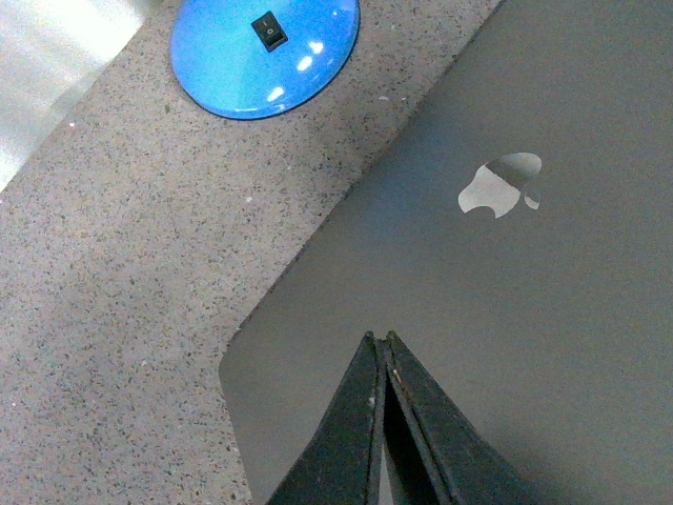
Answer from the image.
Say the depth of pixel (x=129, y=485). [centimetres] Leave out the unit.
25
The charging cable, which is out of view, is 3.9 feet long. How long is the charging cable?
3.9 feet
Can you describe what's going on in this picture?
A dark grey laptop with a shiny apple logo lies on a speckled grey surface. Near the top is a glossy, round blue object with a small black square on it. The dark tips of a gripper reach in from the bottom edge.
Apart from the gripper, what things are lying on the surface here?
a grey laptop, a round blue object
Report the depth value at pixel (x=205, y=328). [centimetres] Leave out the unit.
26
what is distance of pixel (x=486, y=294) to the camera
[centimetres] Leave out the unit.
22
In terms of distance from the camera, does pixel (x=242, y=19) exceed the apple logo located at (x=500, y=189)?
yes
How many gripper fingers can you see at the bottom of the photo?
two
